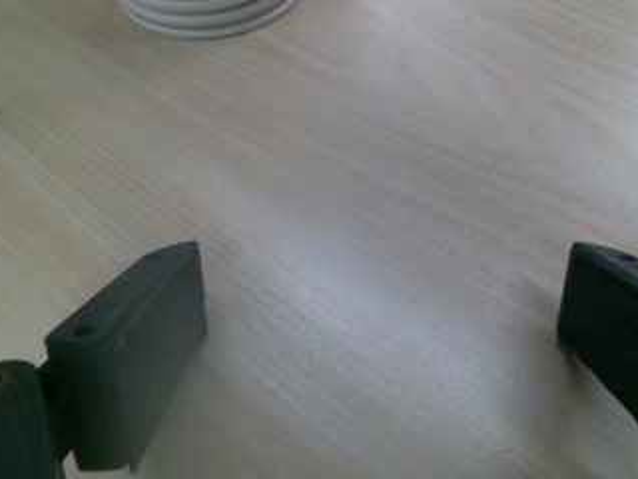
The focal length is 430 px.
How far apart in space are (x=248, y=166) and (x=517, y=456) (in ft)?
0.32

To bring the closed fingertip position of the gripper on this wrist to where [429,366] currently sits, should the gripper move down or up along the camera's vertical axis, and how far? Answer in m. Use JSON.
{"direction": "down", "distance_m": 0.022}

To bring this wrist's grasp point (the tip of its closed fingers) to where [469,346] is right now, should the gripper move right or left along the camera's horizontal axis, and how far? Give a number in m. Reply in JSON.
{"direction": "right", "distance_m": 0.019}

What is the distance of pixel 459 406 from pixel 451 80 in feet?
0.32

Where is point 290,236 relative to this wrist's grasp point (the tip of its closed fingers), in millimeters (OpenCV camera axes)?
(-23, -7, 1)

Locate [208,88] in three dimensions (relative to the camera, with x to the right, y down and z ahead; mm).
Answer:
(-35, -48, 140)

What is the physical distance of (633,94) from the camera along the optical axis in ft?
0.43

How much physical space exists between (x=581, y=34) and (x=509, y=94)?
0.04 m

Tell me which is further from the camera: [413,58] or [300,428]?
[413,58]

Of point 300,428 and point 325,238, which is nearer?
point 300,428

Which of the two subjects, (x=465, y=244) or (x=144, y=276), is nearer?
(x=144, y=276)

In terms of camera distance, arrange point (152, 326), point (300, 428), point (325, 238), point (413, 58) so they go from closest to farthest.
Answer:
point (152, 326) → point (300, 428) → point (325, 238) → point (413, 58)

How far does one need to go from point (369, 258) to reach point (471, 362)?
34 millimetres

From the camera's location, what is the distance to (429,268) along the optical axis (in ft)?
0.35

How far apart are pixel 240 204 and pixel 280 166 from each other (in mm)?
16

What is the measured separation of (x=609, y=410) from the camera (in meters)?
0.09

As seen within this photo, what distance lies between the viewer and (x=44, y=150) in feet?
0.43

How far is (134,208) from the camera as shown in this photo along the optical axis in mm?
120

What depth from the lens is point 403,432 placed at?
9.0 centimetres

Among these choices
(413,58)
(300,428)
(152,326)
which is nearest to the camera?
(152,326)

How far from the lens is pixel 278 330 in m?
0.10

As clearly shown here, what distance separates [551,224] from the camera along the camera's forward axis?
11.0 cm

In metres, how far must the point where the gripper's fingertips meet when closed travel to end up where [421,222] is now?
0.02

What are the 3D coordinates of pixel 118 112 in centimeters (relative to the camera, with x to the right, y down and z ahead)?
(-6.2, -3.9, 13.7)

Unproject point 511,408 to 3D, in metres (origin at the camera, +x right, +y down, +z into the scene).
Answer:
(0.041, 0.036, 0.090)

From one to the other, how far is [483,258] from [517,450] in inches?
1.72

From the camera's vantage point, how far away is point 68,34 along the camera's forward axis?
0.16 meters
